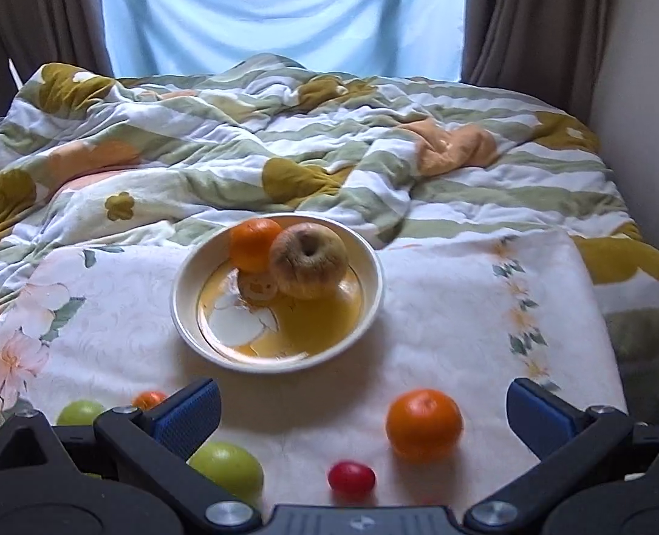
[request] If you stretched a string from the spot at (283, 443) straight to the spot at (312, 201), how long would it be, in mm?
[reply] 508 mm.
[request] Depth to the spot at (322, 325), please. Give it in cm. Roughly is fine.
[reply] 41 cm.
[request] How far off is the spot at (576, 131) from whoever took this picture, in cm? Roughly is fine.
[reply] 103 cm.
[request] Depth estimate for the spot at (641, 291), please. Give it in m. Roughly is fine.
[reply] 0.53 m.
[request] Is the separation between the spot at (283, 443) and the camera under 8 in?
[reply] No.
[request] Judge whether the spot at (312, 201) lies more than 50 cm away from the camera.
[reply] Yes.
